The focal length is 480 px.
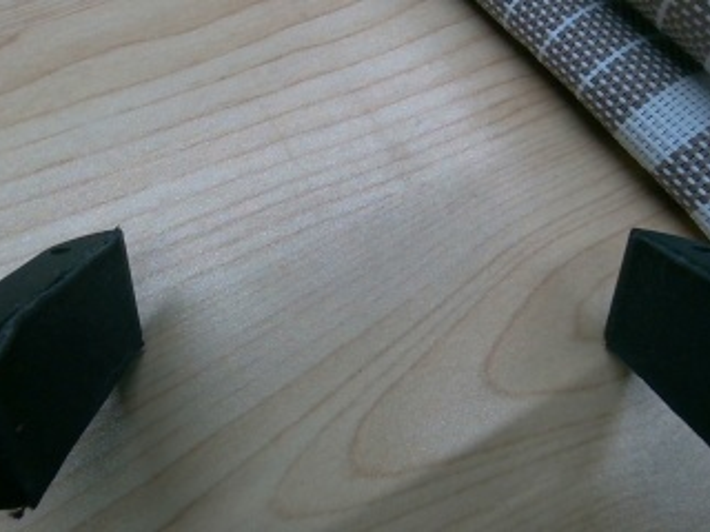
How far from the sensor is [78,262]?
7.0 cm

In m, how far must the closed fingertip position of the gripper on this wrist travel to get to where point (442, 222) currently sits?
0.018

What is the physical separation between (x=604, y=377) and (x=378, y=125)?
0.075 meters

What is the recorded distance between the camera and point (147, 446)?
8.8cm

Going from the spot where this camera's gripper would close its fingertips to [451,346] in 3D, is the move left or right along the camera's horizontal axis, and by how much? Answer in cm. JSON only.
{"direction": "right", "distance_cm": 1.7}

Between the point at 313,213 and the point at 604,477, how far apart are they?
78 millimetres

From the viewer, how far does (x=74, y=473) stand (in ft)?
0.281

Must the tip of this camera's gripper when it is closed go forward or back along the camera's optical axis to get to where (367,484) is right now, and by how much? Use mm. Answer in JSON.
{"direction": "back", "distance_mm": 20}

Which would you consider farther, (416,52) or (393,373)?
(416,52)

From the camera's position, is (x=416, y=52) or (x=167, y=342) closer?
(x=167, y=342)

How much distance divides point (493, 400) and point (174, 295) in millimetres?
68

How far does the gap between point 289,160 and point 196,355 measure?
0.048m

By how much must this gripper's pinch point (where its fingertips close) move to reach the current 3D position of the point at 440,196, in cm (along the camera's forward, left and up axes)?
(0.3, -1.7, 1.1)

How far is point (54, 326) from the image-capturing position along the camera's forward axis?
6.3 cm

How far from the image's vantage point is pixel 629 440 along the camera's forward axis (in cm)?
9.3

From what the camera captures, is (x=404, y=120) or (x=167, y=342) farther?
(x=404, y=120)

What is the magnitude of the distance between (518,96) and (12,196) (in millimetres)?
122

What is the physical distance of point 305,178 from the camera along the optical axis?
0.362 feet

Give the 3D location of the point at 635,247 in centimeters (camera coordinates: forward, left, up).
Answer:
(7.9, -4.6, 0.3)

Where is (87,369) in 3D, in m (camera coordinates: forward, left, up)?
(0.070, 0.040, -0.015)

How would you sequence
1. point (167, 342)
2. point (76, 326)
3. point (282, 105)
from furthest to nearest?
point (282, 105)
point (167, 342)
point (76, 326)

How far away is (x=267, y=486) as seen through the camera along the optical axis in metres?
0.087

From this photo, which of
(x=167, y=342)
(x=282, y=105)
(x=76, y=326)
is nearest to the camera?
(x=76, y=326)

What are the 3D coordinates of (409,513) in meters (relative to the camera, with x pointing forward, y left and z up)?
(0.086, -0.010, -0.045)

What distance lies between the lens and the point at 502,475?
9.0 centimetres

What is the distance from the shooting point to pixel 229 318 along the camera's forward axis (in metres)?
0.098
